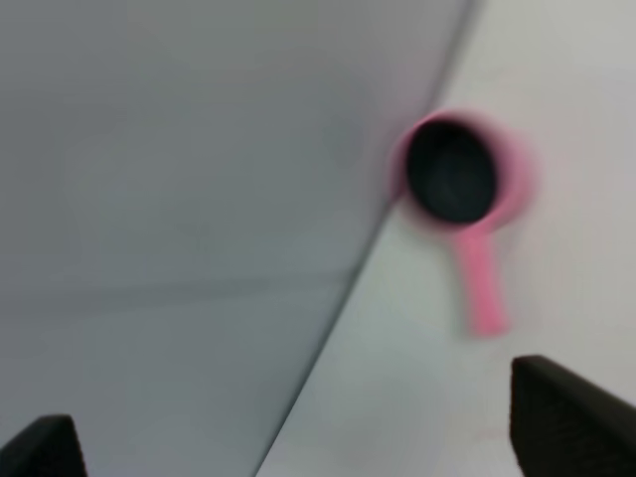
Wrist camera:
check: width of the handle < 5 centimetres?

Yes

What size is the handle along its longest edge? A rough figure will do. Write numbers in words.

Eight centimetres

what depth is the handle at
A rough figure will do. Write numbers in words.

Forty-five centimetres

